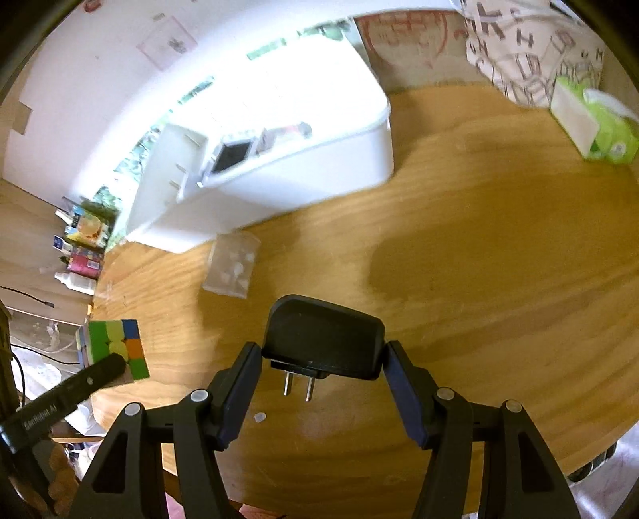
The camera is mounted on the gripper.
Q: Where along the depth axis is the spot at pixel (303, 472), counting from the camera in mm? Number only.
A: 173
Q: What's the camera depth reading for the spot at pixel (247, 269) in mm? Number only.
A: 244
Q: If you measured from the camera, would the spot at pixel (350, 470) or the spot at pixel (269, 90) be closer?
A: spot at pixel (350, 470)
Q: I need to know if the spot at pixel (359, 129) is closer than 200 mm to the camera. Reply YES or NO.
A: YES
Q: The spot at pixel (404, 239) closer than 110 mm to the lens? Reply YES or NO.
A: NO
